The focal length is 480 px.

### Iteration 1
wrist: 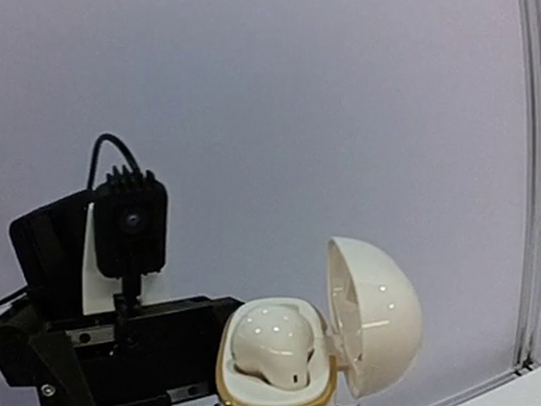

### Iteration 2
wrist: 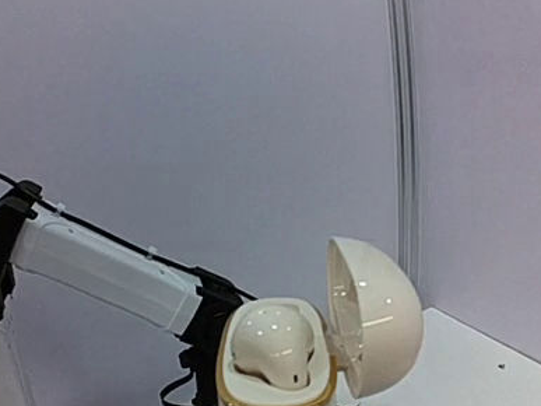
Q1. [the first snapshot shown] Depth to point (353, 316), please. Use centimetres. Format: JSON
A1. {"value_cm": 8.8}

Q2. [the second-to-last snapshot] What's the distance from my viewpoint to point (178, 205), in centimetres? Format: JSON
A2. {"value_cm": 60.0}

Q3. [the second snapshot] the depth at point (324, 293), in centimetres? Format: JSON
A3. {"value_cm": 89.5}

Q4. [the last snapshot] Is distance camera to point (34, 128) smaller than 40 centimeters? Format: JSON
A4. {"value": false}

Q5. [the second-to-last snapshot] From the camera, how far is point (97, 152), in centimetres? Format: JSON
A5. {"value_cm": 55.6}

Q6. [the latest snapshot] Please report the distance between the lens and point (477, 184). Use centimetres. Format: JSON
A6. {"value_cm": 77.3}

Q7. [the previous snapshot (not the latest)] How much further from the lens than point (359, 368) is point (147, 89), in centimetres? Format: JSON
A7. {"value_cm": 47.7}

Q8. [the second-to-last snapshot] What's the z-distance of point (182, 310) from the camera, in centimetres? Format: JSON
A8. {"value_cm": 24.7}

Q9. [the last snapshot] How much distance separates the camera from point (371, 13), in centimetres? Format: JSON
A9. {"value_cm": 80.5}

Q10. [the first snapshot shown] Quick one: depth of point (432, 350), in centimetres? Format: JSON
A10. {"value_cm": 77.2}

